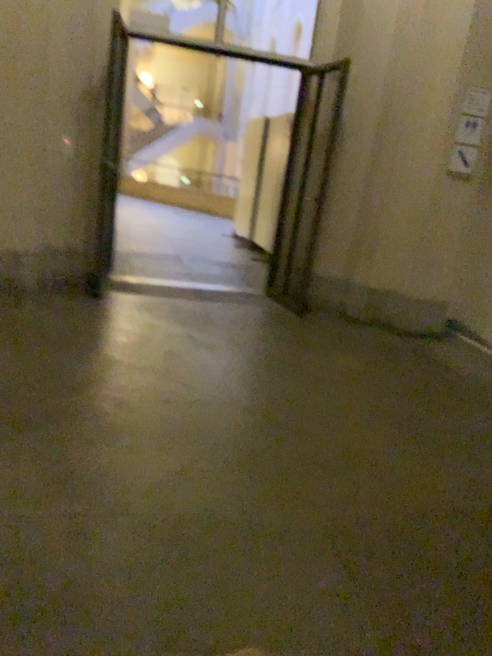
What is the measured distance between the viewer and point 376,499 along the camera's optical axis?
2.22 meters

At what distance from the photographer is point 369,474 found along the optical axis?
7.89 ft

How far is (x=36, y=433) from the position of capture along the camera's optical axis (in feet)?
7.64

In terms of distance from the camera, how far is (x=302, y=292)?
196 inches

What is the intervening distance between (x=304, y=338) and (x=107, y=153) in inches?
84.5

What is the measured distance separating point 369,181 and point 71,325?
279 cm

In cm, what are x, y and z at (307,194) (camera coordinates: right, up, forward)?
(55, 112, 488)

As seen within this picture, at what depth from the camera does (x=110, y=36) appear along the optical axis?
456cm

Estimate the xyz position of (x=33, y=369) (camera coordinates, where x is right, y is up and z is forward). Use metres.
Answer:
(-1.13, -0.26, 2.94)

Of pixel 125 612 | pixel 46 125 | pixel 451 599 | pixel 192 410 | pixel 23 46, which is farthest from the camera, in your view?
pixel 46 125

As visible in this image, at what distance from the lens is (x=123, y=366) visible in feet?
10.3

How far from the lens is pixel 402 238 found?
4.72 metres

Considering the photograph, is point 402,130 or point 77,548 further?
point 402,130

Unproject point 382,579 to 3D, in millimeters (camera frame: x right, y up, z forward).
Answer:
(440, -831, 1771)

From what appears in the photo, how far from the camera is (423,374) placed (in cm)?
385

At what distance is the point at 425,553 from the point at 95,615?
1.13m

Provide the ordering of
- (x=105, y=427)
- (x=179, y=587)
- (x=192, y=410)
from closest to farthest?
(x=179, y=587), (x=105, y=427), (x=192, y=410)

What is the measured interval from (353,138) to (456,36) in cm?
107

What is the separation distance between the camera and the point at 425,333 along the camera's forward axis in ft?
15.4

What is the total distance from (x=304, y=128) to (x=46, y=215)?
2.35 meters

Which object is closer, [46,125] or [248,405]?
[248,405]

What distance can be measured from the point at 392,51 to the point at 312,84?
0.69 m

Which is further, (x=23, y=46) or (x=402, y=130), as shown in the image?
(x=402, y=130)
